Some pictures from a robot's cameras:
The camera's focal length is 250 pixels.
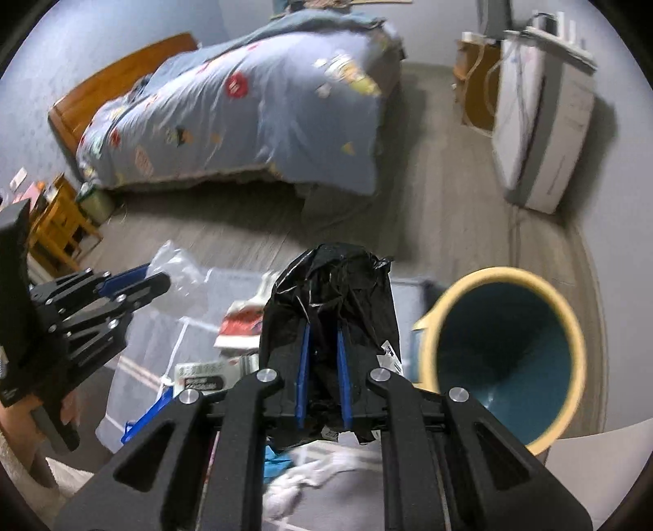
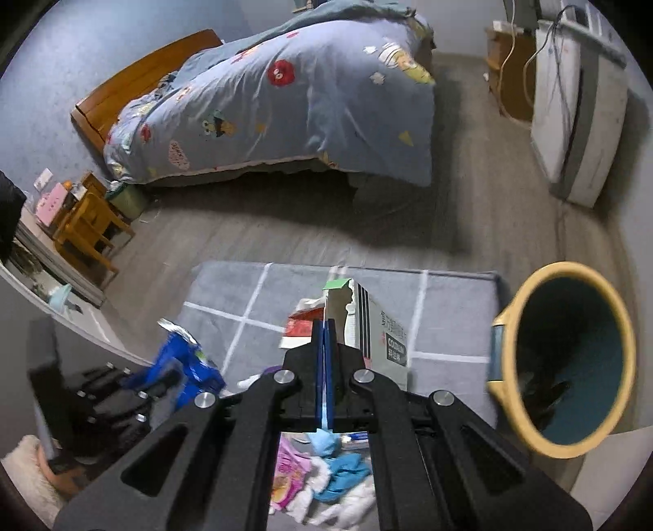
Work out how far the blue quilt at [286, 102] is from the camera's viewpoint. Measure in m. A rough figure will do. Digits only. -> 0.52
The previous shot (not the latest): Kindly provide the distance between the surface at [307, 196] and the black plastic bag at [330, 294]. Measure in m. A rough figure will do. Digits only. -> 0.57
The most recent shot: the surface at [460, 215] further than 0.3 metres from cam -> yes
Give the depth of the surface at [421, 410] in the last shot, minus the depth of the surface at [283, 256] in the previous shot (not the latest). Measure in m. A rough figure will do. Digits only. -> -0.65
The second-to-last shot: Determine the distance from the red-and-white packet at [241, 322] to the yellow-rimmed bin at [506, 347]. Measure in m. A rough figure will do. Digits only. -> 0.47
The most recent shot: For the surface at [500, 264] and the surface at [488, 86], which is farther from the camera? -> surface at [488, 86]
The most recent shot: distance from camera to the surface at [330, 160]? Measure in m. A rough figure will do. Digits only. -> 0.55
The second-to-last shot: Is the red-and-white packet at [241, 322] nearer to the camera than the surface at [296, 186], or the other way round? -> red-and-white packet at [241, 322]
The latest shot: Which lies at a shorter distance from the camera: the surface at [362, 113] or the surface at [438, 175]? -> surface at [362, 113]
